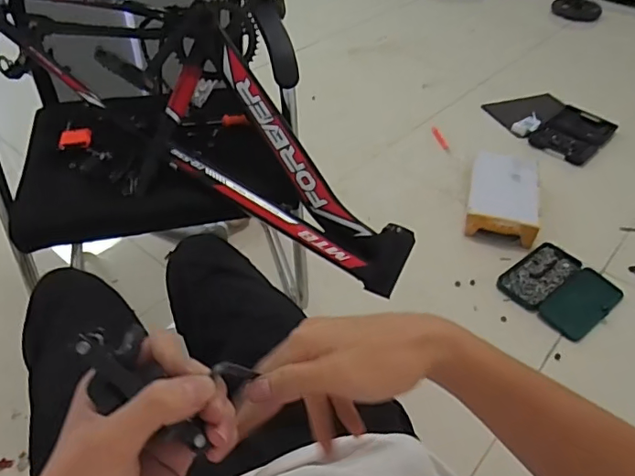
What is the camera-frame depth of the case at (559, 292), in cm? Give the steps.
Edge pixels: (519, 260), (602, 319)
True size across the line of sight ≈ 26.6 cm
Size in the image = √((602 − 519)² + (319 − 260)²) = 102 px
Focal length ≈ 520 px
Depth = focal length × true size / size in the image = 520 × 26.6 / 102 = 135.6 cm
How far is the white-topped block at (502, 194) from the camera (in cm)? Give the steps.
Edge pixels: (525, 159), (525, 248)
True size across the line of sight ≈ 26.1 cm
Size in the image = 248 − 159 = 89 px
Depth = focal length × true size / size in the image = 520 × 26.1 / 89 = 152.5 cm
